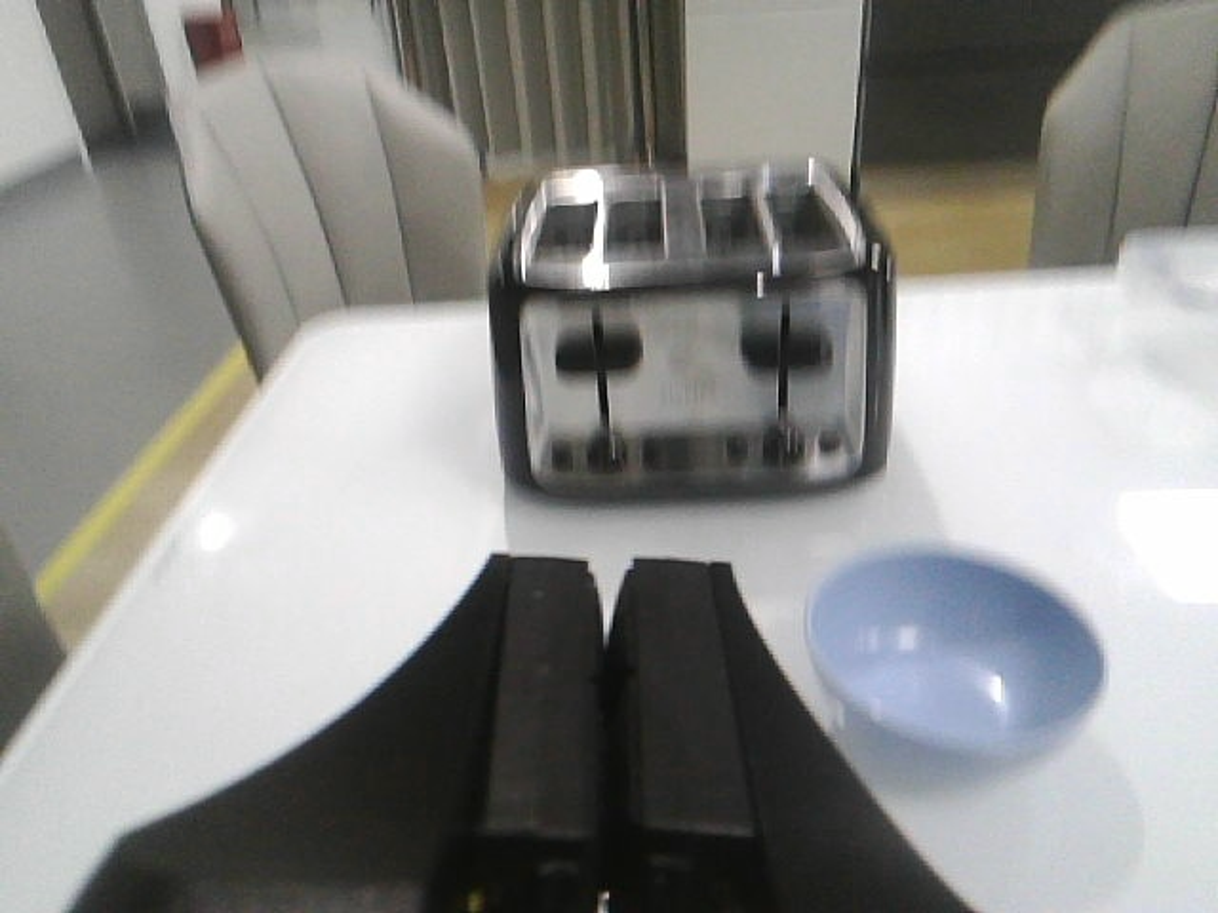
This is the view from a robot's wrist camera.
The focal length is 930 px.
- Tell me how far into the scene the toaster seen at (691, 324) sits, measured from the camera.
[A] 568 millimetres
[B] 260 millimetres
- [A]
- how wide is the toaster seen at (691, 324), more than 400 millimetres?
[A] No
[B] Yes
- [A]
